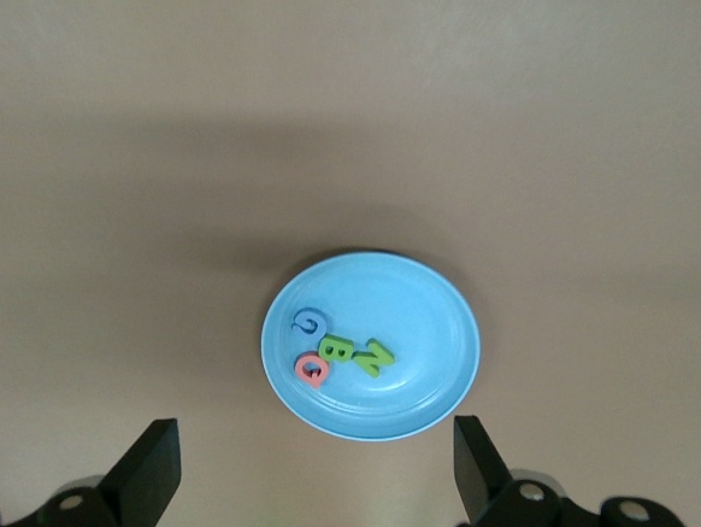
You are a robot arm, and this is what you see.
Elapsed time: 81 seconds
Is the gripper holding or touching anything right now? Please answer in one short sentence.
No, the gripper's fingers are open and not holding anything.

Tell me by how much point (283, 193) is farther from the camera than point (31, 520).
around 29.5cm

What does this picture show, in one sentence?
A blue plate with four colorful toy letters on it sits on a plain beige surface, with two black gripper fingers at the bottom edge of the view.

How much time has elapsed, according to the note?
81 seconds

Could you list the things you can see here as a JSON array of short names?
["blue plate", "blue letter", "green letter B", "green letter N", "pink letter", "black gripper fingers", "beige surface"]

